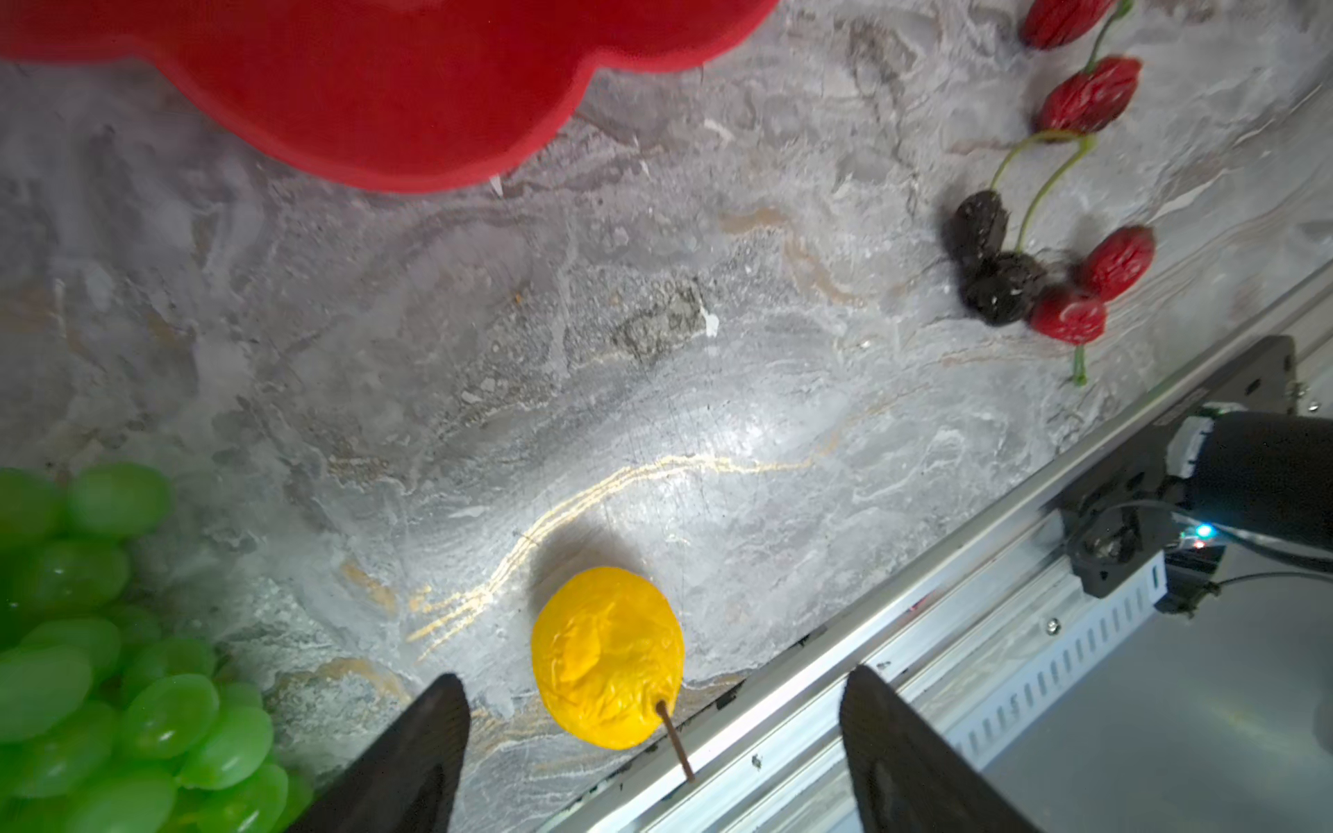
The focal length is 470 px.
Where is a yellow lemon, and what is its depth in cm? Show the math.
Position in the image: (608, 656)
Opposite edges: (545, 605), (673, 710)
Apparent size = √((673 - 545)² + (710 - 605)²) = 166 px
Real size ≈ 5.3 cm
Depth = focal length × real size / apparent size = 470 × 5.3 / 166 = 15.0 cm
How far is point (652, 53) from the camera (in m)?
0.11
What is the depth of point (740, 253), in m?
0.18
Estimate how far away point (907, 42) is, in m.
0.19
